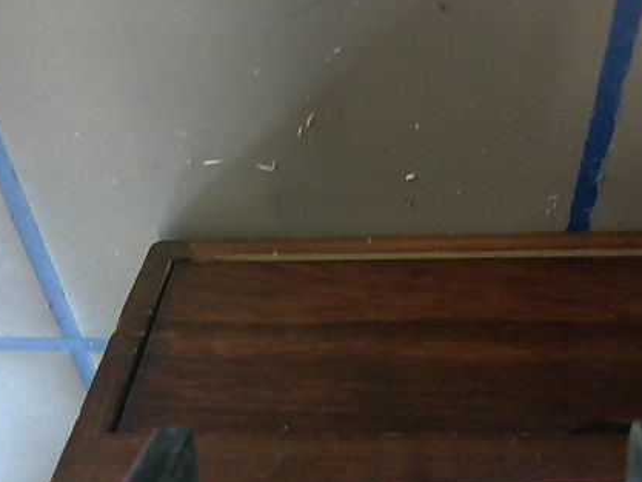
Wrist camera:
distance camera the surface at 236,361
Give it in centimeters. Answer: 26.0 centimeters
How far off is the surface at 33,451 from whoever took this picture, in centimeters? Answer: 44.0 centimeters
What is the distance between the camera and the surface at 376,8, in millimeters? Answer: 245 millimeters
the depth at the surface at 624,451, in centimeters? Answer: 21.0 centimeters
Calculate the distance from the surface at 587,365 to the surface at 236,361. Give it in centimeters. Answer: 12.4 centimeters
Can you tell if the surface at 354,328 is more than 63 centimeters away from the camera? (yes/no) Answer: No
